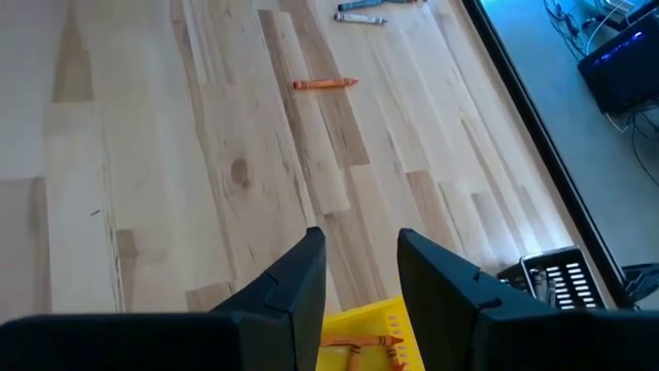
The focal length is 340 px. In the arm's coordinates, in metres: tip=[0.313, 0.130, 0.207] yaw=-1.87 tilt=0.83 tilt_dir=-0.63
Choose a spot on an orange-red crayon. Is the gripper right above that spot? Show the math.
Orange-red crayon: pixel (335, 82)
Going straight down, the gripper lands at: (266, 299)
Offset right in the picture ≈ 0.065 m
Offset up in the picture ≈ 0.262 m
Picture right, in the arm's axes = (cos(yaw), sin(yaw)) = (cos(-1.87), sin(-1.87)) = (-0.295, -0.956)
Picture up, in the arm's axes = (-sin(yaw), cos(yaw)) = (0.956, -0.295)
Move = offset right * picture right + offset up * picture up = 0.065 * (-0.295, -0.956) + 0.262 * (0.956, -0.295) = (0.231, -0.139) m
Target = tip + move = (0.313, 0.130) + (0.231, -0.139) = (0.544, -0.009) m
Distance to move = sqrt(0.231^2 + (-0.139)^2) = 0.270 m
Lined up (within 0.02 m)? 0.270 >= 0.02, so no
